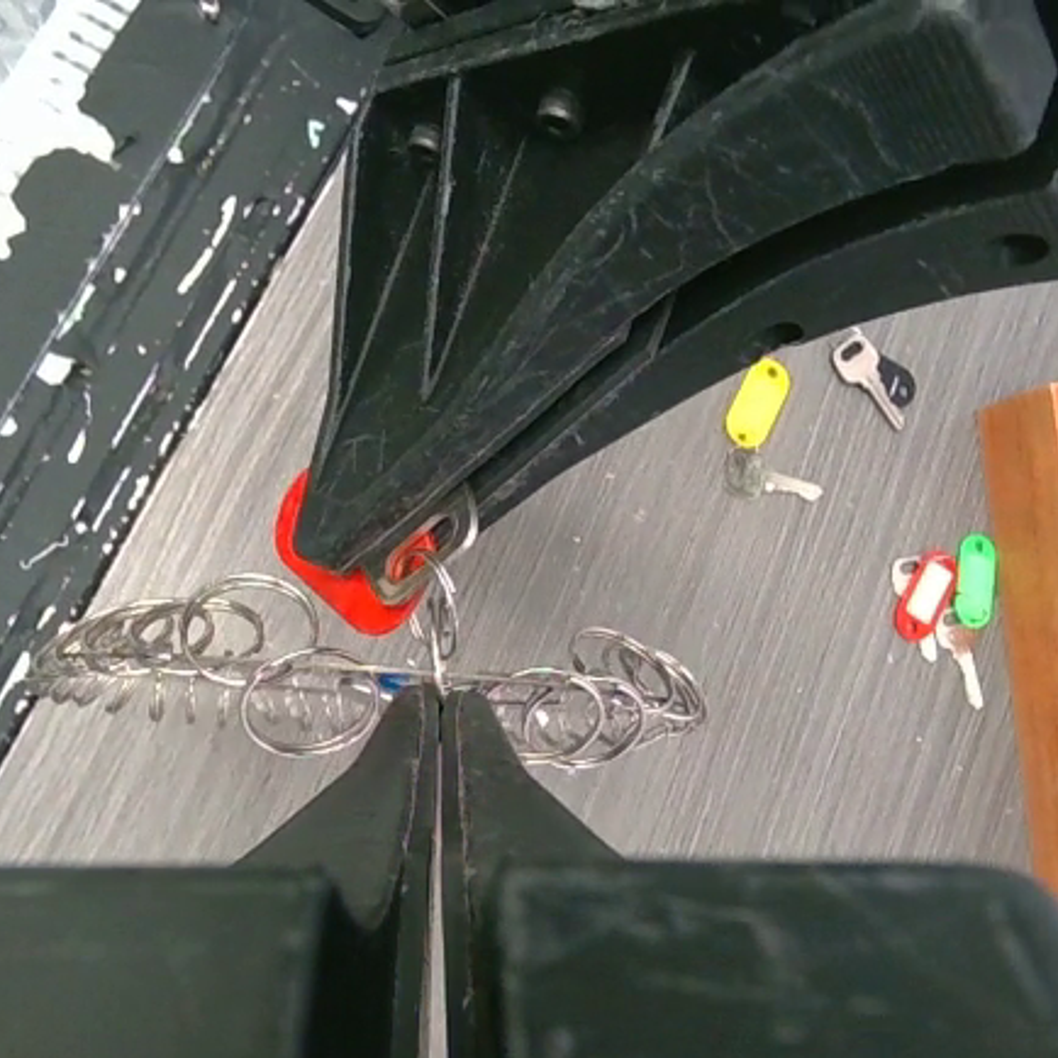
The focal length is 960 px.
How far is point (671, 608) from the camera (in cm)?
44.7
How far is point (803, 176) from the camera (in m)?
0.109
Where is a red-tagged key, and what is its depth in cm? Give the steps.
Position in the image: (932, 586)
Opposite edges: (905, 639), (948, 554)
Apparent size = √((948 - 905)² + (639 - 554)²) = 95 px
Actual size ≈ 5.0 cm
Distance = focal length × actual size / apparent size = 960 × 5.0 / 95 = 50.5 cm
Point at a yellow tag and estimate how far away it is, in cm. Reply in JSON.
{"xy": [764, 391], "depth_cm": 46.7}
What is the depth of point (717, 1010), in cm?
3.2
